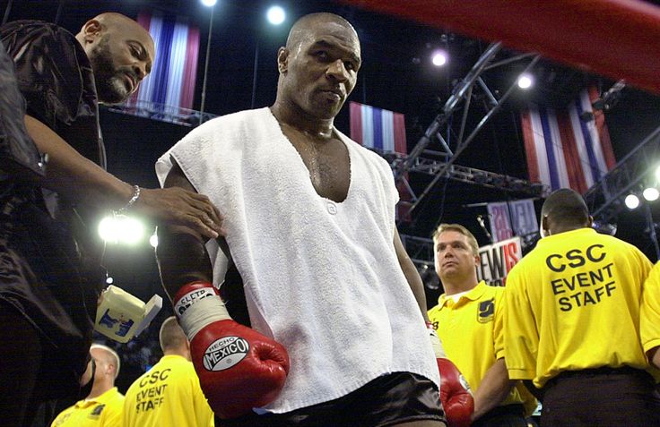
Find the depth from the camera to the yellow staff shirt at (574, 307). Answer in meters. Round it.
The distance between the lens and the yellow staff shirt at (574, 307) is 3.13m.

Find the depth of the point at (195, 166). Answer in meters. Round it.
The distance between the lens and the point at (195, 166) is 2.11m.

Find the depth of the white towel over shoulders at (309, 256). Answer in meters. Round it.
The distance between the lens and the white towel over shoulders at (309, 256) is 1.98m.

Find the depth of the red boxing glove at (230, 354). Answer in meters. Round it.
The distance between the lens and the red boxing glove at (230, 354) is 1.79m.

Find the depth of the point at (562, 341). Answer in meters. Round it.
The distance between the lens and the point at (562, 341) is 3.10m.

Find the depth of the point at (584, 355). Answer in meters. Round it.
The distance between the lens and the point at (584, 355) is 3.02m.

